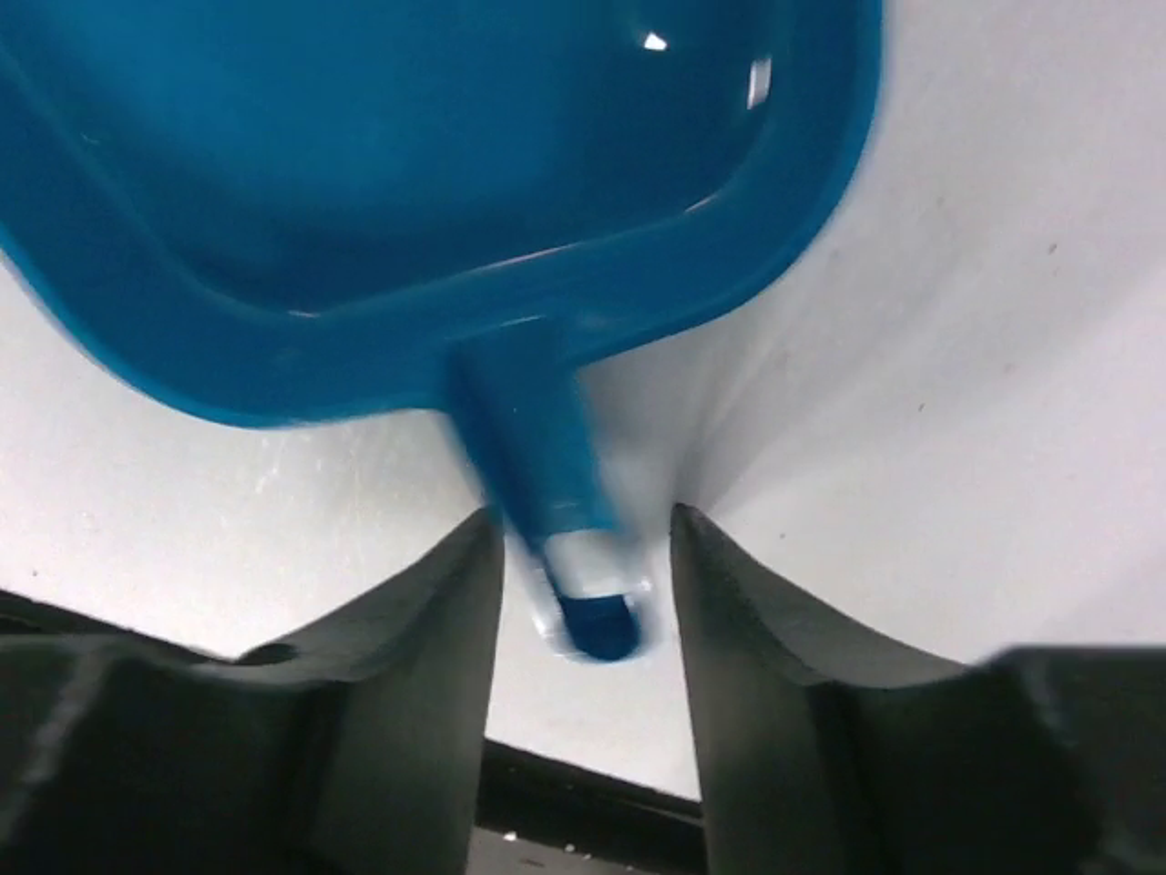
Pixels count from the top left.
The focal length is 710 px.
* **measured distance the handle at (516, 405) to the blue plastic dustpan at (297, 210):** 4.4 cm
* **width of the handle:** 1.8 cm
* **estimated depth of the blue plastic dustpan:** 10.5 cm
